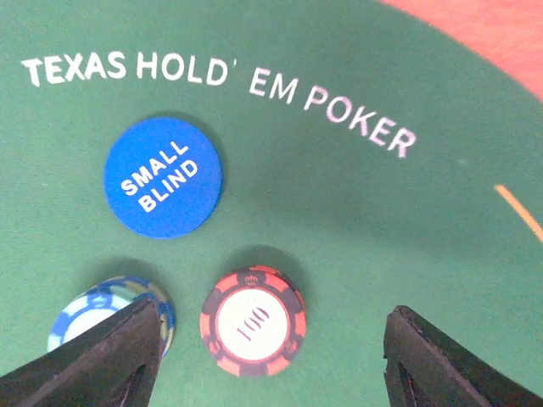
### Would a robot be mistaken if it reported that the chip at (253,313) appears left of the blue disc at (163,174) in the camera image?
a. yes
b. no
a. yes

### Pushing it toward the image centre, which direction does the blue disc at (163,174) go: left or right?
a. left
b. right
b. right

